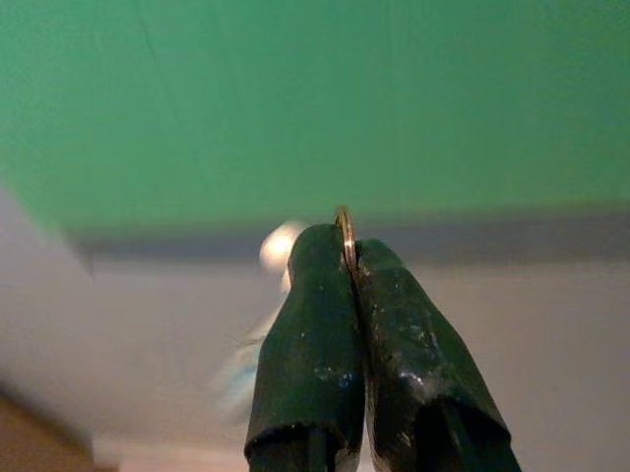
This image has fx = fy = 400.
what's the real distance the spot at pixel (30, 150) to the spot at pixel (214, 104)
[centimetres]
16.2 centimetres

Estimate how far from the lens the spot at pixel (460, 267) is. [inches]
13.4 inches

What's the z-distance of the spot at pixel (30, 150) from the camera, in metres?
0.301 metres

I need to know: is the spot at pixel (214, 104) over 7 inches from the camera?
yes

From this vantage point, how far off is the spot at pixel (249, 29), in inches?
8.5 inches

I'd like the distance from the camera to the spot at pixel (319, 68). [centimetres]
22.6 centimetres

